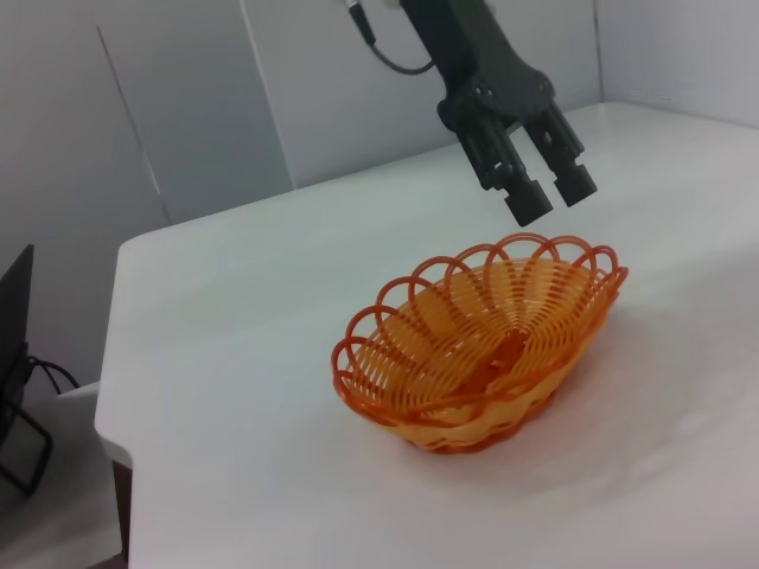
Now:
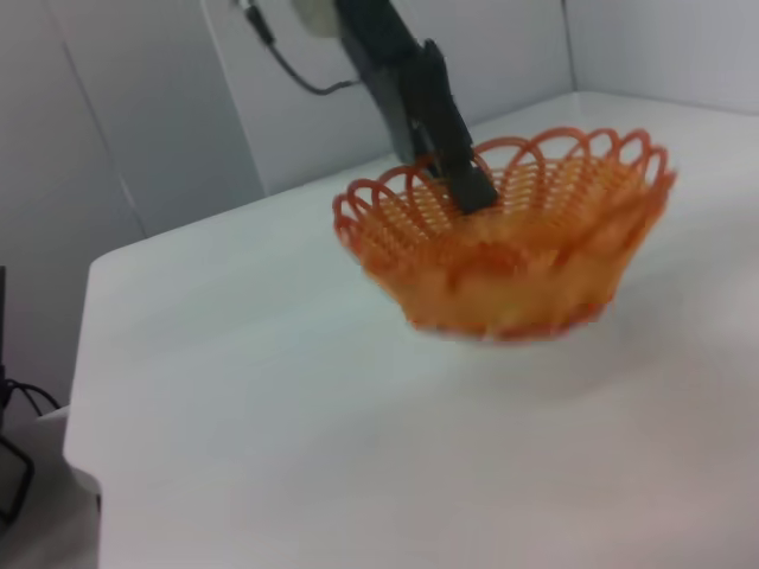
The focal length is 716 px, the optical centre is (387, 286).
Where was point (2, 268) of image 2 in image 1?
[31, 246]
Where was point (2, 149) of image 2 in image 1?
[36, 131]
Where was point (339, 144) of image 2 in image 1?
[367, 141]
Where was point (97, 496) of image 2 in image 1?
[126, 469]
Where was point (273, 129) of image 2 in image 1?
[303, 124]
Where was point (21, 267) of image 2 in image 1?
[48, 247]
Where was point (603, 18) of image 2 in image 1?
[634, 30]
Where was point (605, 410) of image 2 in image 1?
[622, 412]
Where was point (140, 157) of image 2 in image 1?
[169, 145]
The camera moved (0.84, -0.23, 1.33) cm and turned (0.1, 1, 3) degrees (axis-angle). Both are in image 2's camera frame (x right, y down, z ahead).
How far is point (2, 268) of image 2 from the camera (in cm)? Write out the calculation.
Same point in image 1: (31, 246)
Lens distortion: small
Without the rotation = (31, 246) rotated by (-0.1, -1, -3) degrees = (14, 266)
Parallax in x = 14 − 2 = 12 px
Pixels from centre = 14 − 387 = -373 px
Depth = (focal length × move right − pixels from centre × move ahead) ÷ parallax = (716 × 0.84 − (-373) × 1.33) ÷ 12 = (601.44 − (-496.09)) ÷ 12 = 1097.53 ÷ 12 = 91.5 cm
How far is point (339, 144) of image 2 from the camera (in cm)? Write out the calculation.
Same point in image 1: (367, 141)
Lens distortion: small
Without the rotation = (367, 141) rotated by (-0.1, -1, -3) degrees = (347, 144)
Parallax in x = 347 − 339 = 8 px, too small to triangulate
Estimated depth ≈ 83.8 cm
